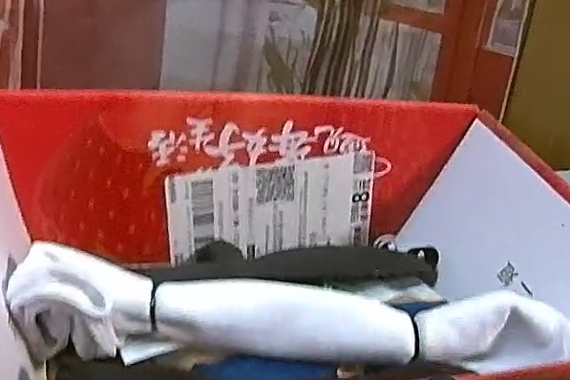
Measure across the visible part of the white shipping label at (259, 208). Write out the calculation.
Real size ≈ 13.1 cm
Endpoints: (167, 218), (370, 197)
Size in pixels = √((370 − 167)² + (218 − 197)²) = 204 px
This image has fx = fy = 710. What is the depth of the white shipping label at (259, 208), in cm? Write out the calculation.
Distance from the camera = focal length × real size / size in pixels = 710 × 13.1 / 204 = 45.6 cm
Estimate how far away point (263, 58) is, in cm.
66.3
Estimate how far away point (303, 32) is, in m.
0.65
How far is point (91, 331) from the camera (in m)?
0.30
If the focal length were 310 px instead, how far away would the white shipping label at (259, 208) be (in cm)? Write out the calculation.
Distance from the camera = focal length × real size / size in pixels = 310 × 13.1 / 204 = 19.9 cm
